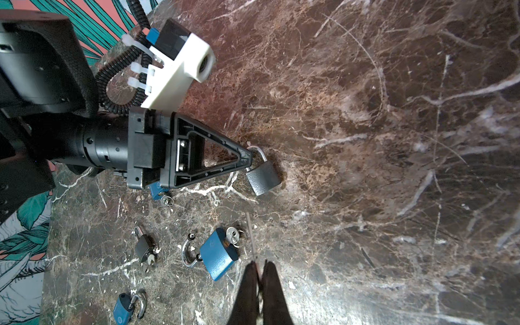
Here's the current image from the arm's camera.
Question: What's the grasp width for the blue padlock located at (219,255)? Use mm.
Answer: 44mm

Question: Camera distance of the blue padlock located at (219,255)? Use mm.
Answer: 219mm

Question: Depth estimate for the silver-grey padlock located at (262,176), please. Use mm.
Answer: 203mm

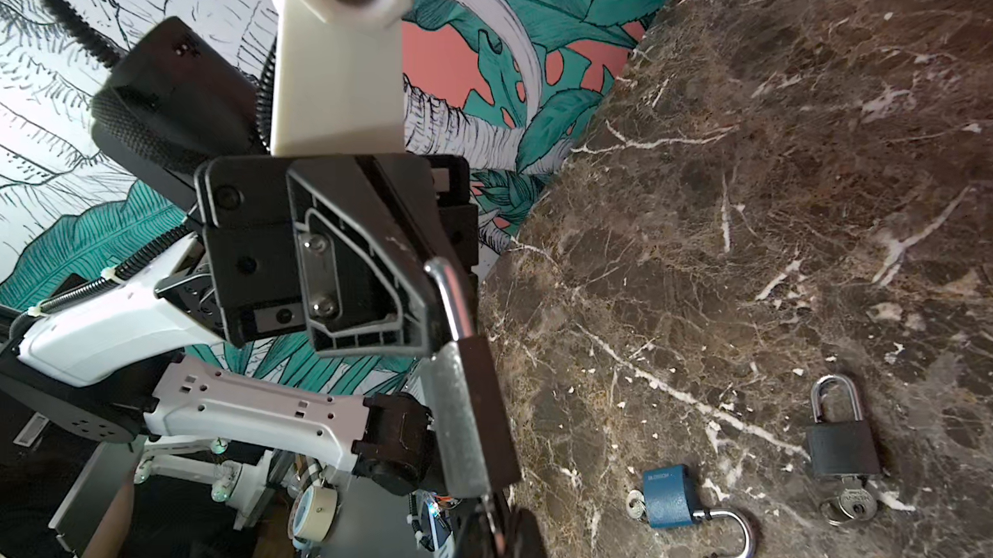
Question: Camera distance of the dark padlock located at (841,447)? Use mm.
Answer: 244mm

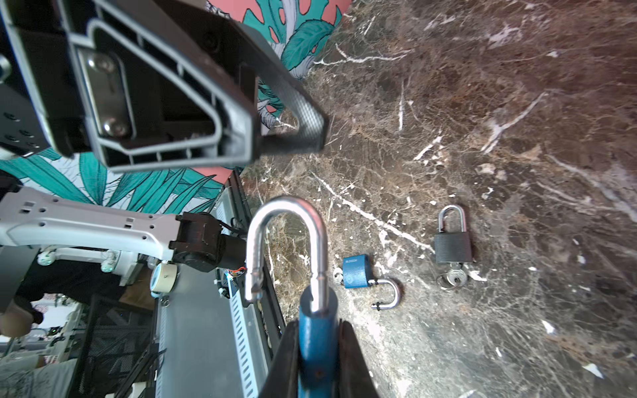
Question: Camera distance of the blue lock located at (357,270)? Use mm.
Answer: 281mm

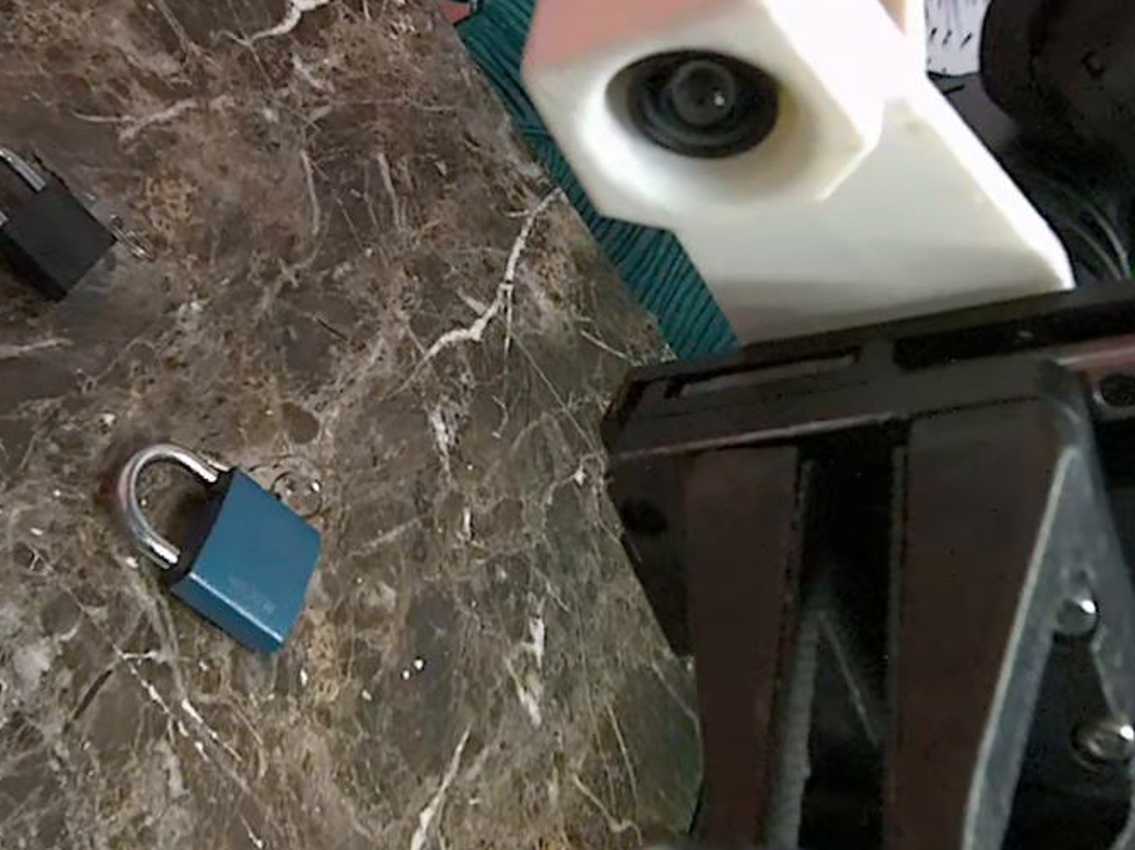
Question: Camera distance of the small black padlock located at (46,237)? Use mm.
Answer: 370mm

